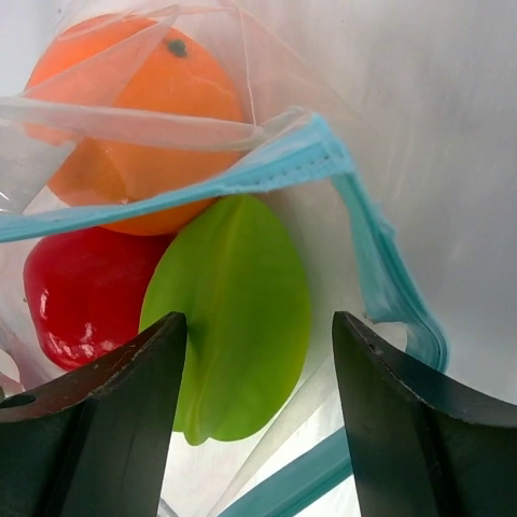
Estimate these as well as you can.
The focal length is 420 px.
| forward gap from fingertips along the tool axis to the red ball at (x=86, y=291) | 1 centimetre |
| the orange ball at (x=140, y=119) offset from the jaw tips along pointing direction | 4 centimetres |
| lateral correction for the red ball at (x=86, y=291) | Left |
| the orange ball at (x=140, y=119) offset left or right of the gripper | 4 centimetres left |
